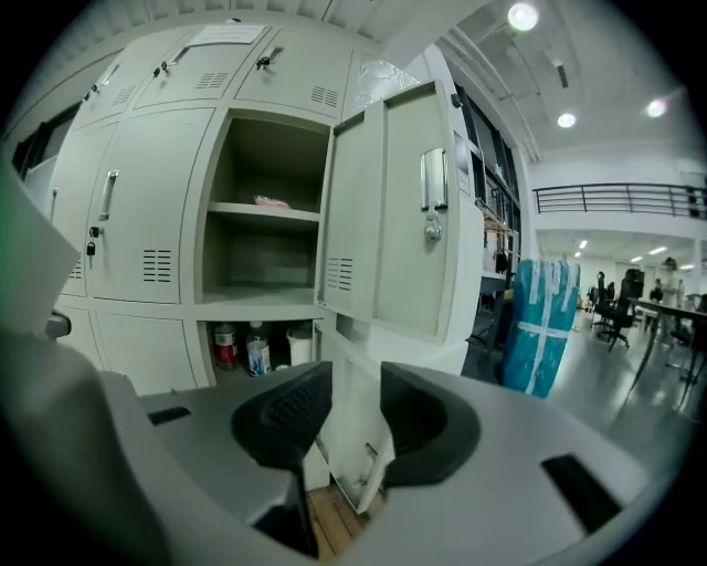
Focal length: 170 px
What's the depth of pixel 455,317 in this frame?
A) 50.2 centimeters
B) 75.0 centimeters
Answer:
A
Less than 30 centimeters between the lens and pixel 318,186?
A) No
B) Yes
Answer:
A
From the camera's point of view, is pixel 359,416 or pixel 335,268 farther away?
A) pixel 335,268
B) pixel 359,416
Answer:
A
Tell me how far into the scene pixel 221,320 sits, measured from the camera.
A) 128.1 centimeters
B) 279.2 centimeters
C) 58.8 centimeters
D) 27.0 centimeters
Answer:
D
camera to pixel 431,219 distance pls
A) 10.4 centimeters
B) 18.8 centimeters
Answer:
B
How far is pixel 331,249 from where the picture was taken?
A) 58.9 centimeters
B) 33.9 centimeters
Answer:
B
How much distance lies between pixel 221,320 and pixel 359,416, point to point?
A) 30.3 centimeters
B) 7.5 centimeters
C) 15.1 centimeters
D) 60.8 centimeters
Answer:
A
